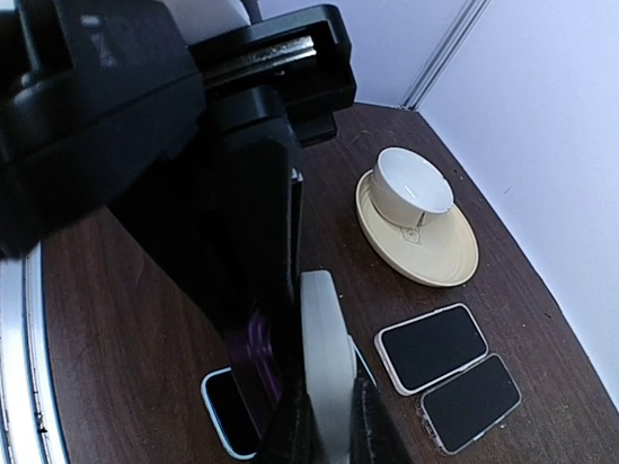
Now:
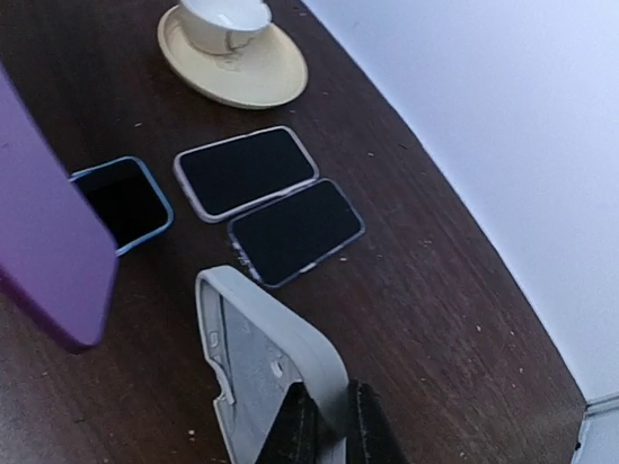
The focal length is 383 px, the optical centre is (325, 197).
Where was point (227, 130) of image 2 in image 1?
[415, 305]
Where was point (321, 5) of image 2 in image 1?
[476, 167]
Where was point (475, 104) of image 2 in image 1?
[613, 274]
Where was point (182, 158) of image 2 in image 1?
[383, 334]
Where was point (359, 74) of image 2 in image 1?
[511, 242]
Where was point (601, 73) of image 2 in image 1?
out of view
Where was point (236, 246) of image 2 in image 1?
[426, 417]
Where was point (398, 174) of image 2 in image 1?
[544, 342]
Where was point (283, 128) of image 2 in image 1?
[461, 306]
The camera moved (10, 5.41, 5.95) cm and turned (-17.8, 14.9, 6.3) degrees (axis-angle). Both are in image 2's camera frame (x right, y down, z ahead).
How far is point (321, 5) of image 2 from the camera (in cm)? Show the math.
Same point in image 1: (476, 167)
Lens distortion: too large to triangulate
Depth by eye ≈ 67.0 cm
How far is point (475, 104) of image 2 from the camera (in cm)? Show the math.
Same point in image 1: (613, 274)
Lens distortion: too large to triangulate
Depth by eye ≈ 56.3 cm
